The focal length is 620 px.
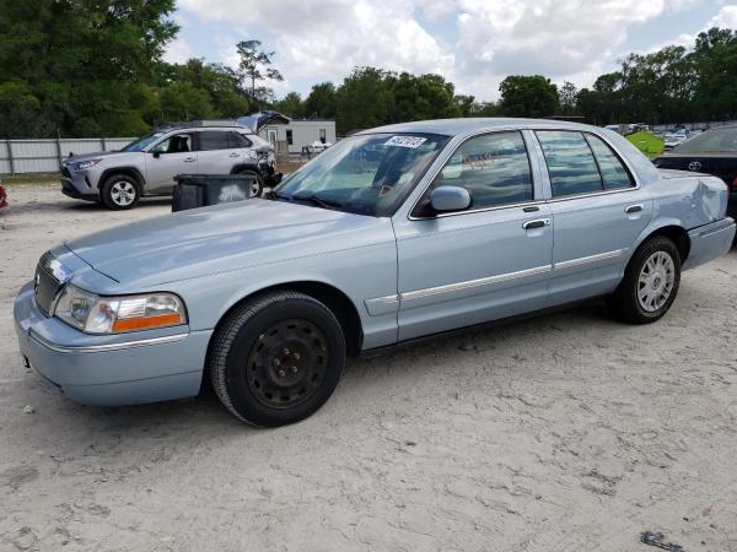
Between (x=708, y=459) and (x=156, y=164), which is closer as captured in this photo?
(x=708, y=459)

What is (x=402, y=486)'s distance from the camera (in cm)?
275

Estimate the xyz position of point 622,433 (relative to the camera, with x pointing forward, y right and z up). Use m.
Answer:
(3.20, 1.32, -0.82)

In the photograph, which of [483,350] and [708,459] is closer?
[708,459]

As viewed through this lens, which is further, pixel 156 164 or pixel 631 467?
pixel 156 164

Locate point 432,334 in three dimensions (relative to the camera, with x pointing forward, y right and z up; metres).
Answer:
(3.75, 0.39, -0.36)

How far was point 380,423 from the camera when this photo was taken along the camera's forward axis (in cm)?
334

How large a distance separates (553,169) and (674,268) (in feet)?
4.86

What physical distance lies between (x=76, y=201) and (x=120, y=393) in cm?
1313

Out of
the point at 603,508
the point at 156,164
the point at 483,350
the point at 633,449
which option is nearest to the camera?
the point at 603,508

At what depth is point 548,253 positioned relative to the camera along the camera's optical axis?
4.06 metres

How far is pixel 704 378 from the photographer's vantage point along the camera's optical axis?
3.86m

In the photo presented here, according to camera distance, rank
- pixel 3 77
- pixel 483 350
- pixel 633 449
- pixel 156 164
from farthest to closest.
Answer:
pixel 3 77, pixel 156 164, pixel 483 350, pixel 633 449

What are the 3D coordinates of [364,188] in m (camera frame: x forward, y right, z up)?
(3.84, -0.03, 0.55)

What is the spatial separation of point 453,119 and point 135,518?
3.29 m

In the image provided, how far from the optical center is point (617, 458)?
2968mm

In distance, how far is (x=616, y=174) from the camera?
456 cm

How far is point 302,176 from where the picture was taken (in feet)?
14.7

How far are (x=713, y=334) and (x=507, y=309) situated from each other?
1.82 metres

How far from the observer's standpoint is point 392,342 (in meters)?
3.61

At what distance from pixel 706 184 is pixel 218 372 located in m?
4.29

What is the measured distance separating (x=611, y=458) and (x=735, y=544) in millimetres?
662

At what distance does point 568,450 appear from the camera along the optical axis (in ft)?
9.94
